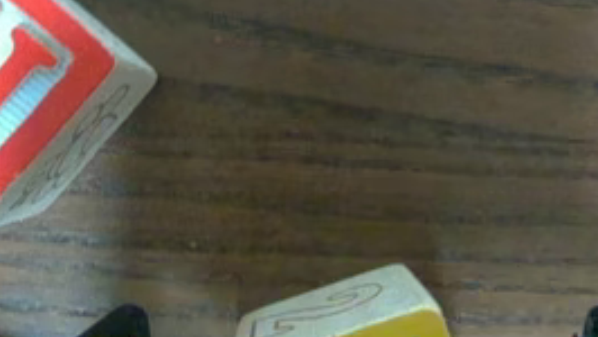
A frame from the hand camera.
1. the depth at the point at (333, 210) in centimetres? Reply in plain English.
Looks like 12.3 centimeters.
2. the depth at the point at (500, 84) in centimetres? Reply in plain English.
Looks like 12.3 centimeters.
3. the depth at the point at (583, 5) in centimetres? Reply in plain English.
Looks like 12.2 centimeters.
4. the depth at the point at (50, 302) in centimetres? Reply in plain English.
Looks like 12.3 centimeters.
